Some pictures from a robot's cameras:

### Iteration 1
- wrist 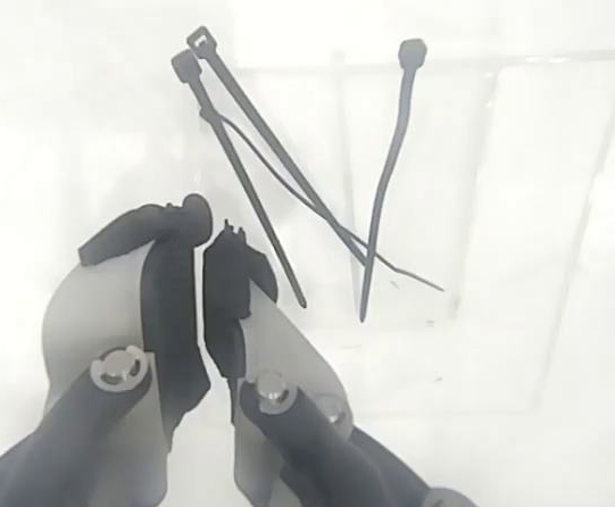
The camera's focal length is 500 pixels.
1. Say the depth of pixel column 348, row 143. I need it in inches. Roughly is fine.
6
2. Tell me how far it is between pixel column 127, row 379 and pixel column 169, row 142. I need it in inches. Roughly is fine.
3

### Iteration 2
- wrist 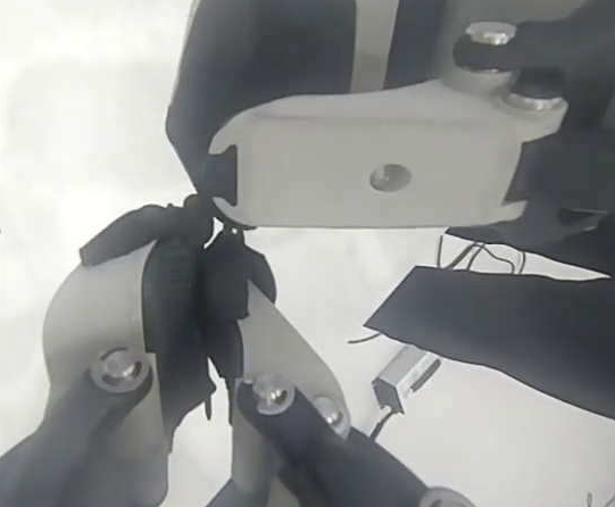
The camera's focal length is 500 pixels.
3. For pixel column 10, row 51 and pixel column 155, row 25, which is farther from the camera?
pixel column 155, row 25
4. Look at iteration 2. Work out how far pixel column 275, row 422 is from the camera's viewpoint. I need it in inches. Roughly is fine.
3
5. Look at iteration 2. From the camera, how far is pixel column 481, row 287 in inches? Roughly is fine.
33
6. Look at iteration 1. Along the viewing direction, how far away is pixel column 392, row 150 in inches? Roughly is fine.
6
